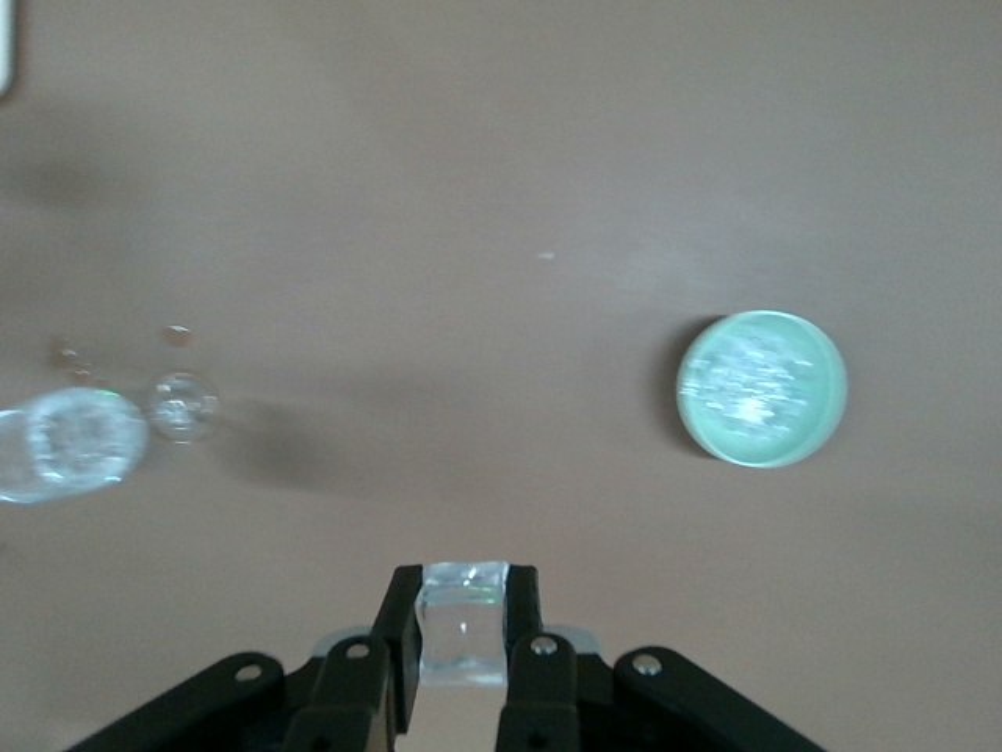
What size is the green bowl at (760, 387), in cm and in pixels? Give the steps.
True size: about 14.6 cm
Opposite edges: (677, 388), (846, 388)
Size in the image = 846 - 677 = 169 px
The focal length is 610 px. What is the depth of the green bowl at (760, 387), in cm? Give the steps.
Depth = focal length * true size / size in the image = 610 * 14.6 / 169 = 52.7 cm
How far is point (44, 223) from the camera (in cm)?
56.6
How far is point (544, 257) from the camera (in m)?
0.56
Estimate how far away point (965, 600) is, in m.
0.58
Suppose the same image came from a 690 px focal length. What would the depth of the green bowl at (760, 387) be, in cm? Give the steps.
Depth = focal length * true size / size in the image = 690 * 14.6 / 169 = 59.6 cm
